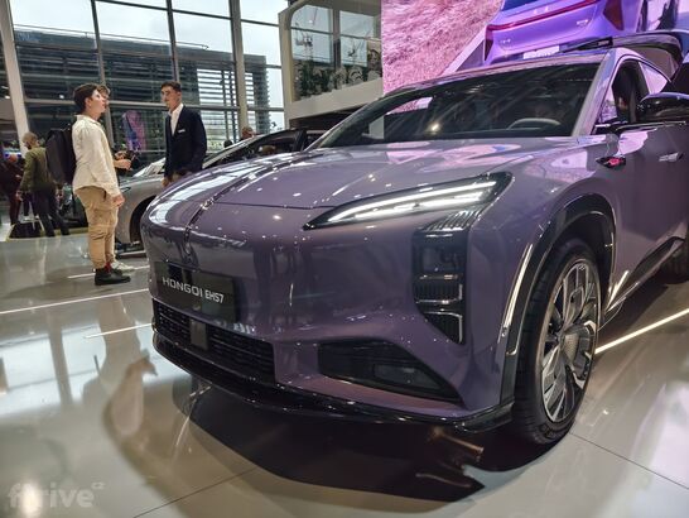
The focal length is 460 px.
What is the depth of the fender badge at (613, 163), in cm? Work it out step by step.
Opposite edges: (598, 163), (625, 158)
True size ≈ 10.7 cm
Size in the image = √((625 − 598)² + (163 − 158)²) = 27 px
Depth = focal length × true size / size in the image = 460 × 10.7 / 27 = 182.3 cm
